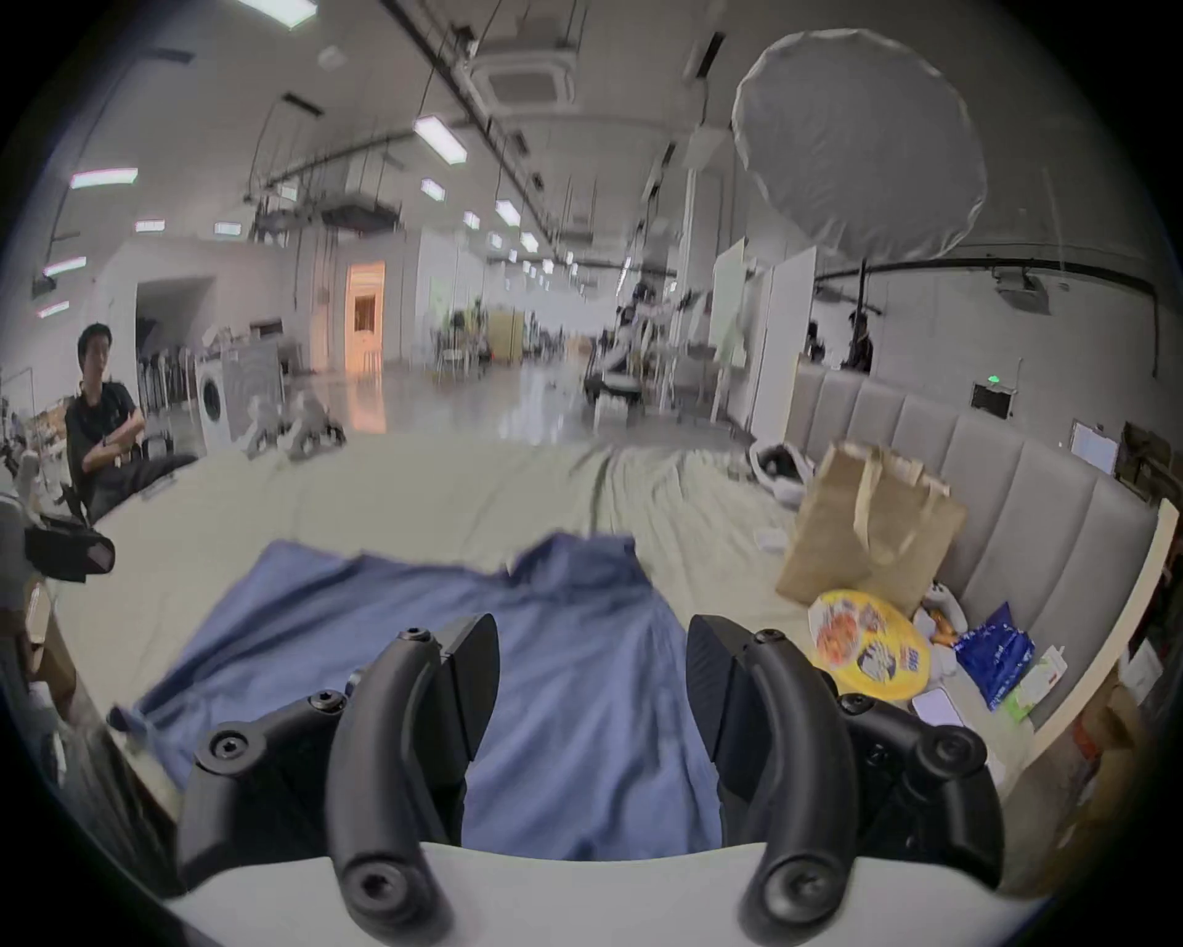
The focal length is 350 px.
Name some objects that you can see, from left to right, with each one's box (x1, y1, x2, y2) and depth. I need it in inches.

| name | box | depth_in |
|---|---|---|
| ceiling air conditioner | [317, 192, 400, 235] | 165.4 |
| white board | [709, 239, 746, 353] | 137.8 |
| white board | [727, 271, 773, 429] | 131.4 |
| white board | [749, 248, 816, 442] | 111.0 |
| brown paper bag | [776, 443, 967, 619] | 12.3 |

